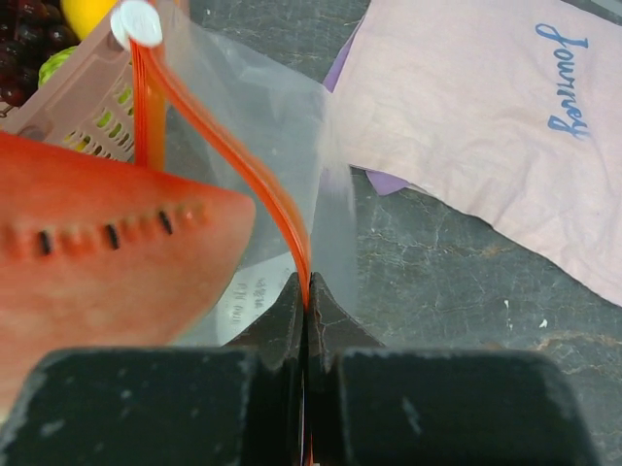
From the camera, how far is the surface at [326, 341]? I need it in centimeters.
Depth: 8.2 cm.
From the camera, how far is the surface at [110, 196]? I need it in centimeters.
Depth: 11.6 cm.
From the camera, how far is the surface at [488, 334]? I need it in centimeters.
Depth: 38.7 cm.
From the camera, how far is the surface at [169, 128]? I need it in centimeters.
Depth: 34.1 cm.
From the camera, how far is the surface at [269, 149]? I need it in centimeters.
Depth: 37.2 cm.
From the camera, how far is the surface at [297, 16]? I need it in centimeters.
Depth: 39.2 cm.
